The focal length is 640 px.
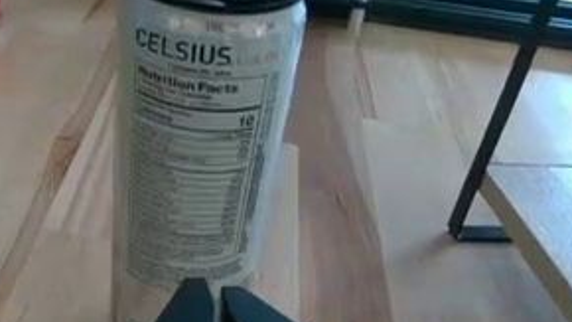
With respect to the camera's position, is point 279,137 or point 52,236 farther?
point 52,236

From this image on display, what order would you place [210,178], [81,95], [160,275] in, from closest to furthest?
[210,178], [160,275], [81,95]

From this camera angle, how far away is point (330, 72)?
51.1 cm

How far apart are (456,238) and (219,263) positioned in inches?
7.26

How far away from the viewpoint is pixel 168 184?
0.659 feet

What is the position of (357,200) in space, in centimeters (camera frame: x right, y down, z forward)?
(3.9, 2.3, 38.0)

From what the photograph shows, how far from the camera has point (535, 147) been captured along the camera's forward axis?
1.544ft

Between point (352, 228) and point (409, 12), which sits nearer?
point (352, 228)

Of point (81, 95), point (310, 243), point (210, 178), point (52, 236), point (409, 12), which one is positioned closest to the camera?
point (210, 178)

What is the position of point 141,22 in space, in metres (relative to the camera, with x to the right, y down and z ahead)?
(-0.041, -0.039, 0.177)

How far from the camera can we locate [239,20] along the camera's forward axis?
0.571 ft

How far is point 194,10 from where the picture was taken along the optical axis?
17.1cm

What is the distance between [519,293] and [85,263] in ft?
0.712

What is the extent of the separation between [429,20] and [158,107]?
467 mm

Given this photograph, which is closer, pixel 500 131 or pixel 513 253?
pixel 500 131

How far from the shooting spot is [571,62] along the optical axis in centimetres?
60.2

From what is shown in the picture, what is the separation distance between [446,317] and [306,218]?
88 millimetres

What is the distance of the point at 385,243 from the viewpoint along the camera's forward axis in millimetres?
353

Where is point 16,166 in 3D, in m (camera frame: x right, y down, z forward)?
(-0.152, 0.003, 0.343)

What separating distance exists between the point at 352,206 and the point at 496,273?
81mm

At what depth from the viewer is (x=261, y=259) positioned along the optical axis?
1.060 ft

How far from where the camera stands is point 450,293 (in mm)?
332

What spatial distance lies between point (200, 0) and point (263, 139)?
0.159 feet
